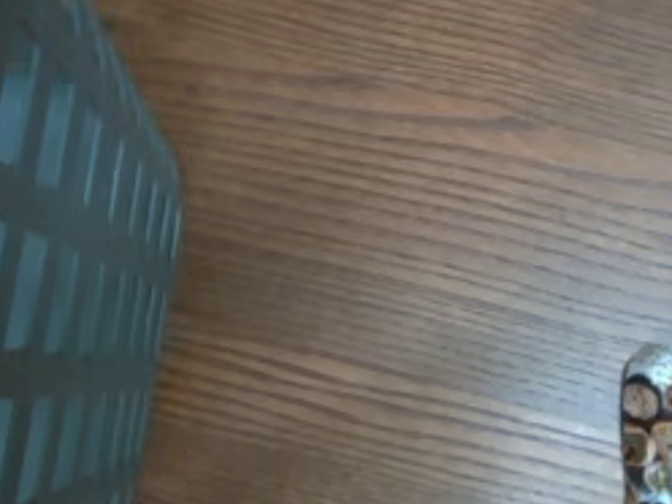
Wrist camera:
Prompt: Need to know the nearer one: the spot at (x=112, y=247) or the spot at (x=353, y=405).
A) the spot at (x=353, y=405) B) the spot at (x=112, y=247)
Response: B)

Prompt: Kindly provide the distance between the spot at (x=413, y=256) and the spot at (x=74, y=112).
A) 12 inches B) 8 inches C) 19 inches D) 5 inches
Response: B)

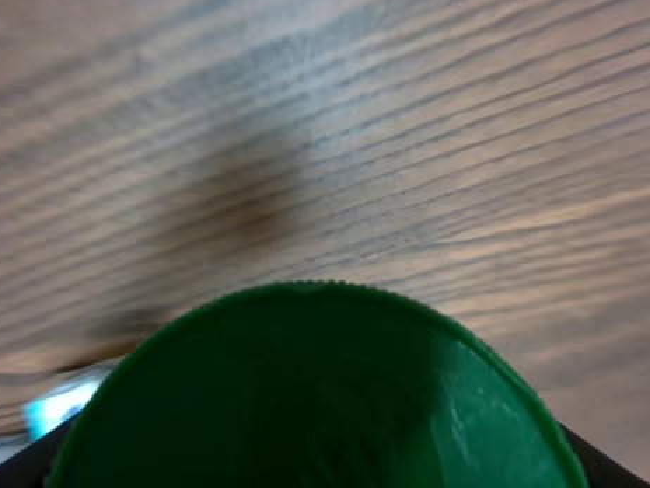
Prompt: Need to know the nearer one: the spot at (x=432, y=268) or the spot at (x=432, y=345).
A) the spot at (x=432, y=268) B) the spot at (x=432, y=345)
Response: B)

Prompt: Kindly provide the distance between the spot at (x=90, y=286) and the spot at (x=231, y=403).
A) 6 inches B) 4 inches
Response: A)

